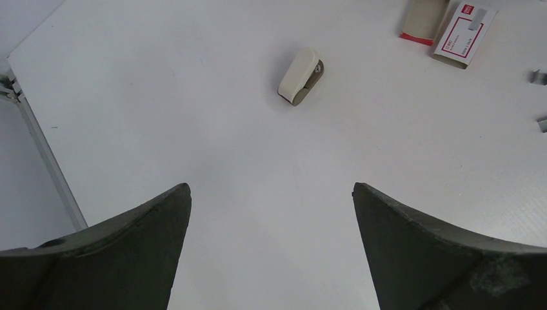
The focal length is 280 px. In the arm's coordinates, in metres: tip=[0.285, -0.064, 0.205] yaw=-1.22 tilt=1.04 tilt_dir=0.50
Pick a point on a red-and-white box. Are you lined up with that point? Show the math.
Red-and-white box: pixel (471, 19)
Spot straight below the gripper: (314, 193)
Gap right in the picture ≈ 0.180 m
Gap up in the picture ≈ 0.186 m
Picture right, in the arm's axes = (cos(yaw), sin(yaw)) = (cos(-1.22), sin(-1.22)) = (0.344, -0.939)
Picture up, in the arm's axes = (-sin(yaw), cos(yaw)) = (0.939, 0.344)
Move = gap right * picture right + gap up * picture up = 0.180 * (0.344, -0.939) + 0.186 * (0.939, 0.344) = (0.237, -0.105) m
Target = tip + move = (0.285, -0.064) + (0.237, -0.105) = (0.522, -0.169) m
Length of the move = sqrt(0.237^2 + (-0.105)^2) = 0.259 m
Lined up (within 0.02 m)? 0.259 >= 0.02, so no
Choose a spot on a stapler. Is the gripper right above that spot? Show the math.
Stapler: pixel (306, 68)
Spot straight below the gripper: (314, 193)
Gap right in the picture ≈ 0.000 m
Gap up in the picture ≈ 0.140 m
Picture right, in the arm's axes = (cos(yaw), sin(yaw)) = (cos(-1.22), sin(-1.22)) = (0.344, -0.939)
Picture up, in the arm's axes = (-sin(yaw), cos(yaw)) = (0.939, 0.344)
Move = gap right * picture right + gap up * picture up = 0.000 * (0.344, -0.939) + 0.140 * (0.939, 0.344) = (0.131, 0.048) m
Target = tip + move = (0.285, -0.064) + (0.131, 0.048) = (0.416, -0.016) m
Length of the move = sqrt(0.131^2 + 0.048^2) = 0.140 m
Lined up (within 0.02 m)? 0.140 >= 0.02, so no
